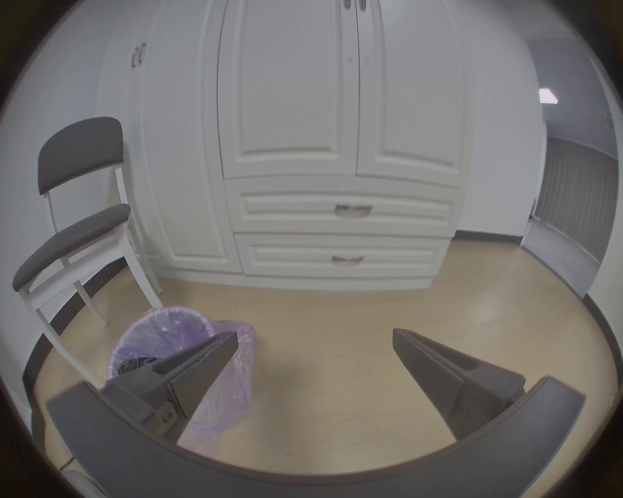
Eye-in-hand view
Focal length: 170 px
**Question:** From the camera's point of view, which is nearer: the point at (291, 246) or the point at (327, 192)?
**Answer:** The point at (327, 192)

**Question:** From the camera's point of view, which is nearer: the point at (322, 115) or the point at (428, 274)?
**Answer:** The point at (322, 115)

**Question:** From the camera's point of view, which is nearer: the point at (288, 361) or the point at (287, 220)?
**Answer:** The point at (288, 361)

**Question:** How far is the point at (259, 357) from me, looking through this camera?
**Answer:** Around 42.5 centimetres

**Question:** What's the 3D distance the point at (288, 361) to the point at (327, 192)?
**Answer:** Around 49.8 centimetres

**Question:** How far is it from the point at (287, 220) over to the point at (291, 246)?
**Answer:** Around 9.6 centimetres

